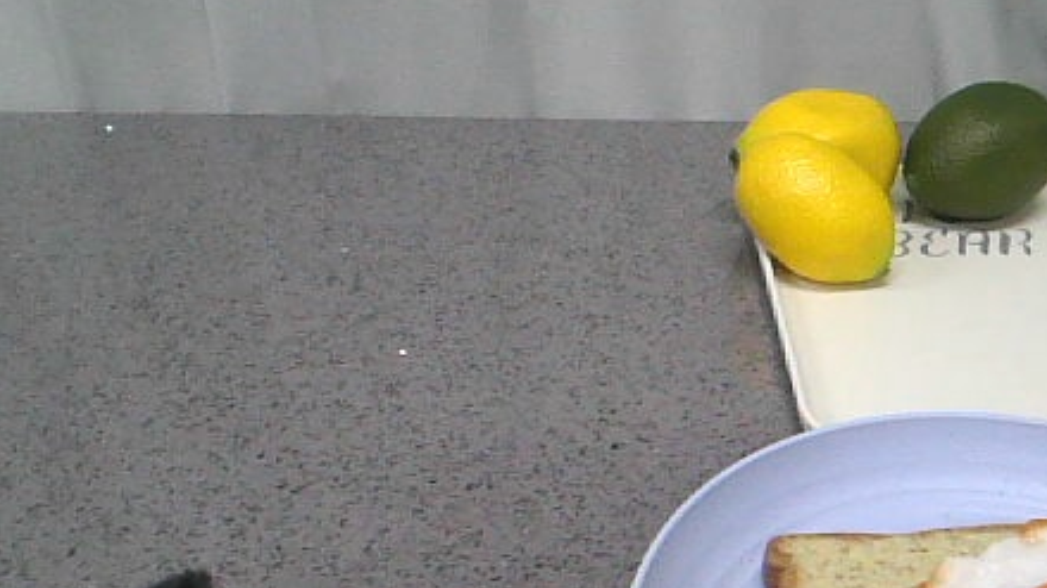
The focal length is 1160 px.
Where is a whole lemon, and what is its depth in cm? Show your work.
Pixel: (807, 198)
Edge pixels: (747, 146), (882, 271)
Size in pixels = sqrt((882 - 747)^2 + (271 - 146)^2) = 184 px
Physical size: about 8.5 cm
Depth = focal length * physical size / size in pixels = 1160 * 8.5 / 184 = 53.6 cm
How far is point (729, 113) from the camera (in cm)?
72.6
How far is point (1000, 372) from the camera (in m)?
0.48
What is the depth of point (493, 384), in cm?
46.8
